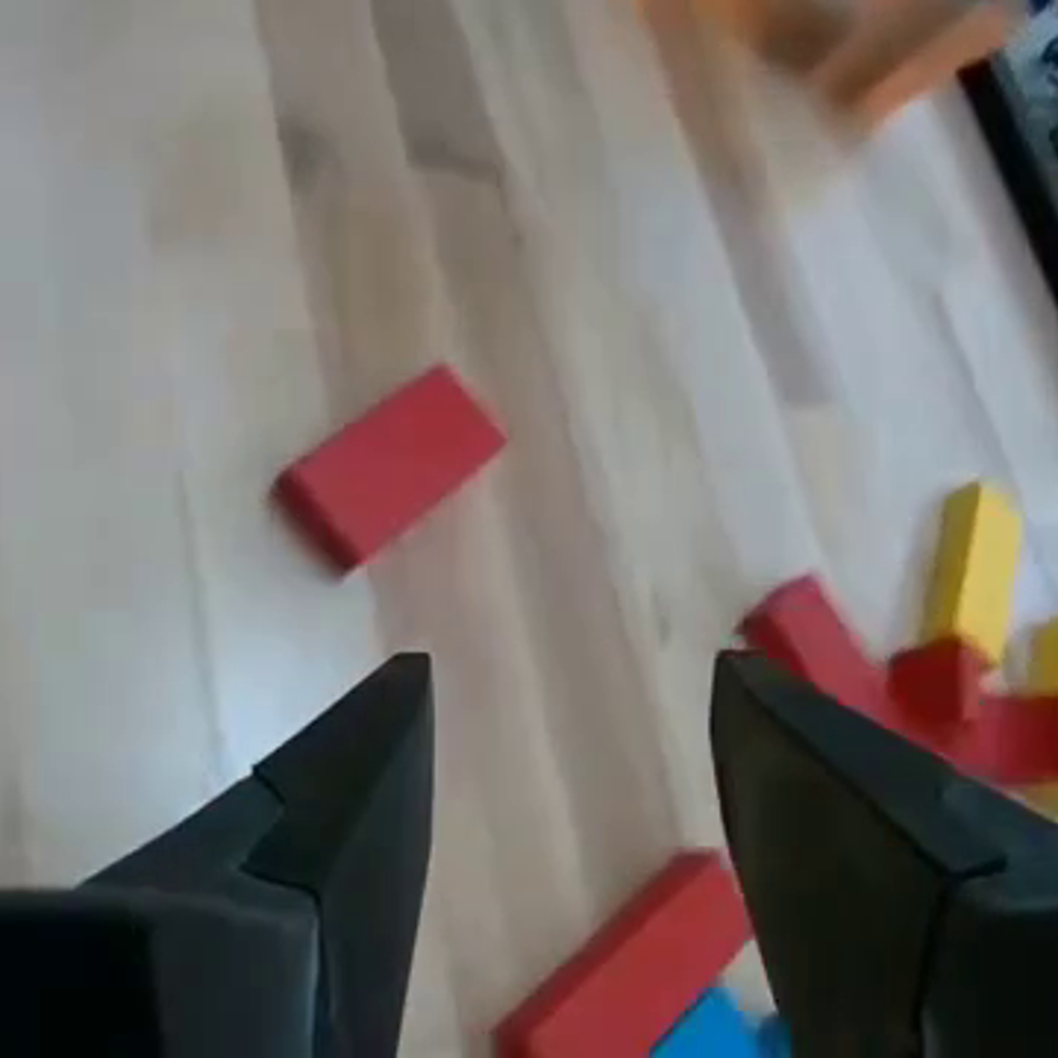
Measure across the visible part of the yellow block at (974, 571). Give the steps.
True size ≈ 3.0 cm
Endpoints: (937, 566), (1012, 578)
Apparent size = √((1012 − 937)² + (578 − 566)²) = 76 px
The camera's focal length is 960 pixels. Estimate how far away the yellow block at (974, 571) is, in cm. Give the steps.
Distance from the camera = focal length × true size / apparent size = 960 × 3.0 / 76 = 37.9 cm
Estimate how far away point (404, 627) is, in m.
0.252
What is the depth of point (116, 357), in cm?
23.9
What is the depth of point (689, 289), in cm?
35.3
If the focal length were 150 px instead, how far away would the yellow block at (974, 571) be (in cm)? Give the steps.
Distance from the camera = focal length × true size / apparent size = 150 × 3.0 / 76 = 5.9 cm
